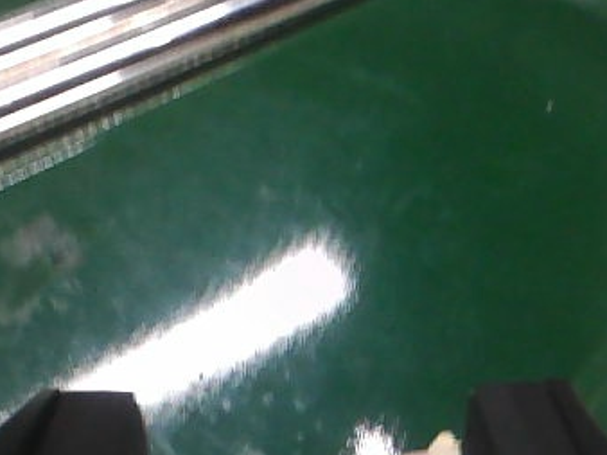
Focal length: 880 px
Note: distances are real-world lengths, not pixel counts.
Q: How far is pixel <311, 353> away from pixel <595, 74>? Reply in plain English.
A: Around 20 cm.
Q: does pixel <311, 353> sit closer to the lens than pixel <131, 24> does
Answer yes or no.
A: yes
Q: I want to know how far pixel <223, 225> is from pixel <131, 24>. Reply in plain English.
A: I get 14 cm.
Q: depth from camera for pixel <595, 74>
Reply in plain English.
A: It's 43 cm away.
